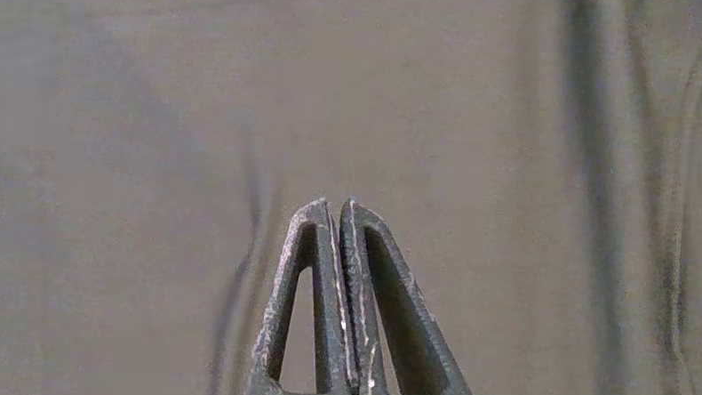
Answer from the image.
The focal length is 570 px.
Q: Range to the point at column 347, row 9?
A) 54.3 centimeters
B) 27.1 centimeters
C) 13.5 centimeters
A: B) 27.1 centimeters
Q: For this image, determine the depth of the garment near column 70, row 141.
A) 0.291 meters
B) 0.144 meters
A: A) 0.291 meters
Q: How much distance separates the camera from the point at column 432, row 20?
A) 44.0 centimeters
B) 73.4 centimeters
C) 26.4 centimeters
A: C) 26.4 centimeters
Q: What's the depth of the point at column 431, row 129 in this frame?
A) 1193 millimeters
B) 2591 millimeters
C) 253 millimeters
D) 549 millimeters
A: C) 253 millimeters
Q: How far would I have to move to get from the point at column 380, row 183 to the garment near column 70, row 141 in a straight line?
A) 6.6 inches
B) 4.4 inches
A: A) 6.6 inches
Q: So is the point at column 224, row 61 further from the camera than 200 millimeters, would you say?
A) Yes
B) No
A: A) Yes
